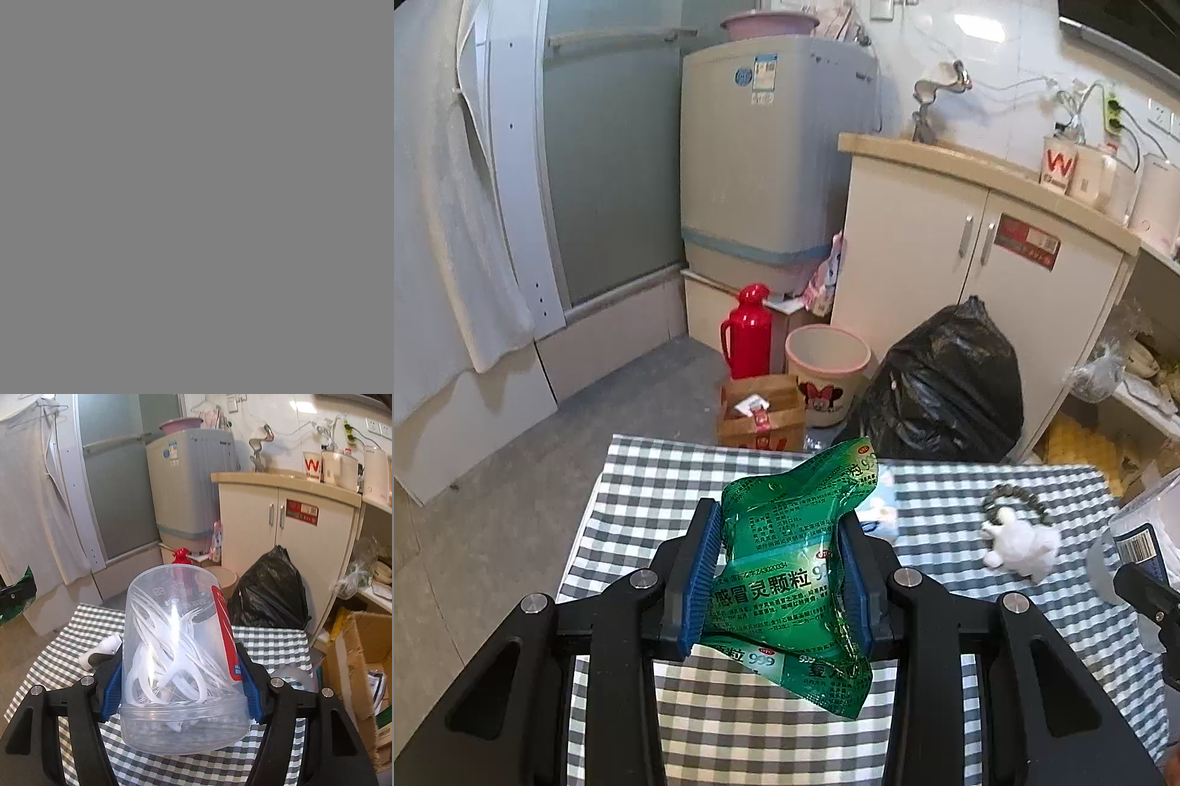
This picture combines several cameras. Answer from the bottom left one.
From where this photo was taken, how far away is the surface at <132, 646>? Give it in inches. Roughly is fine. 4 in.
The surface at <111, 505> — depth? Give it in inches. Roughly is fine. 44 in.
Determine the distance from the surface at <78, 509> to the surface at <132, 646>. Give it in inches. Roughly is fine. 49 in.
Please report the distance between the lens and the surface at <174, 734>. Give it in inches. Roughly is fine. 2 in.
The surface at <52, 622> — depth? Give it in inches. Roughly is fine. 43 in.
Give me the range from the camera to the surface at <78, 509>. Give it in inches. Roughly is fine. 37 in.
